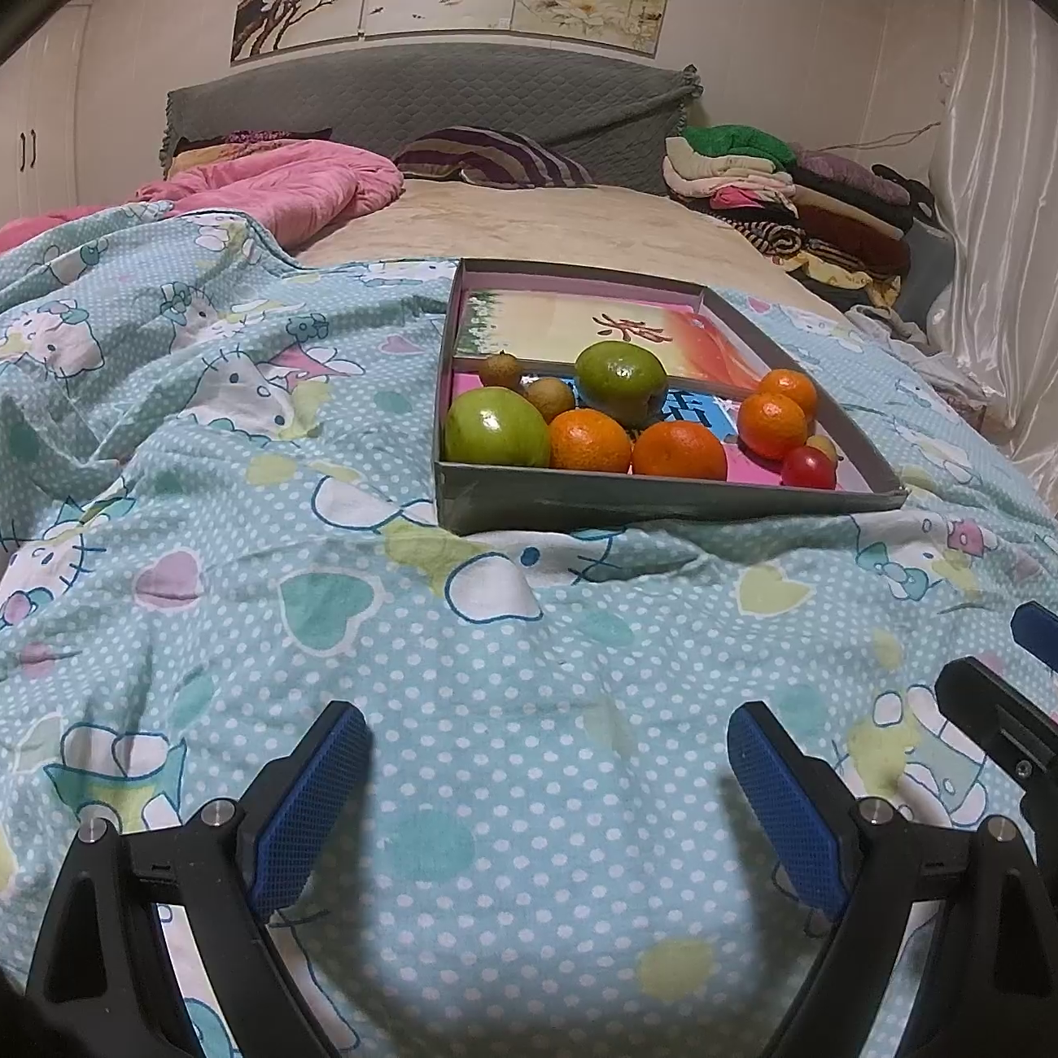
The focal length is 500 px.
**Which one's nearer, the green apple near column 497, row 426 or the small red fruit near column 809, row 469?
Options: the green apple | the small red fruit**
the green apple

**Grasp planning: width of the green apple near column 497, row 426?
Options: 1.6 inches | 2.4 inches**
1.6 inches

